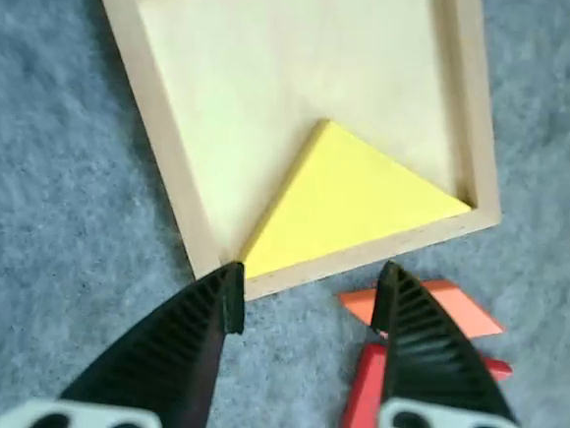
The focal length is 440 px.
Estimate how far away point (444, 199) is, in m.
0.168
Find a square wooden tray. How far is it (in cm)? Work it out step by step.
Location: (246, 49)
Edges: (148, 131), (488, 100)
Apparent span = √((488 − 148)² + (131 − 100)²) = 341 px
True span ≈ 12.1 cm
Depth = focal length × true span ÷ apparent span = 440 × 12.1 ÷ 341 = 15.6 cm
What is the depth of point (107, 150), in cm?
15.4
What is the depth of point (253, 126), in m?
0.158
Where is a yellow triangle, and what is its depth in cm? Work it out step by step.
Location: (346, 196)
Edges: (321, 122), (358, 243)
Apparent span = √((358 − 321)² + (243 − 122)²) = 127 px
True span ≈ 4.8 cm
Depth = focal length × true span ÷ apparent span = 440 × 4.8 ÷ 127 = 16.6 cm
